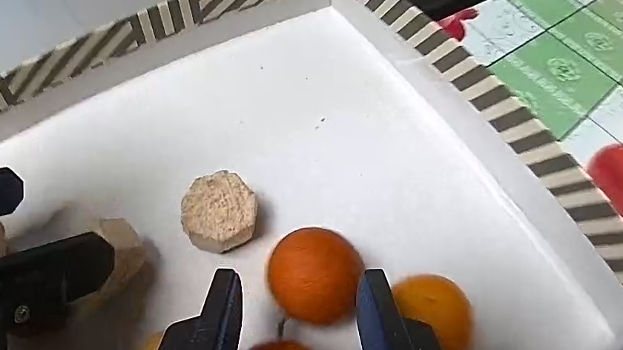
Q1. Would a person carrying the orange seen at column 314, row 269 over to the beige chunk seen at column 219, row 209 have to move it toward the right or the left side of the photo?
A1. Left.

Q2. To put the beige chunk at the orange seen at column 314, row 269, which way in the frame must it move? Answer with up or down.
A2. Down.

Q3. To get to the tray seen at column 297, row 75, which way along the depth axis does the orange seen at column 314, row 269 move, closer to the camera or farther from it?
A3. Farther.

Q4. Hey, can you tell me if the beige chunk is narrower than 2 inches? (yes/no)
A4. Yes.

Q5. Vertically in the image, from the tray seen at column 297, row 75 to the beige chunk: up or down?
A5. Down.

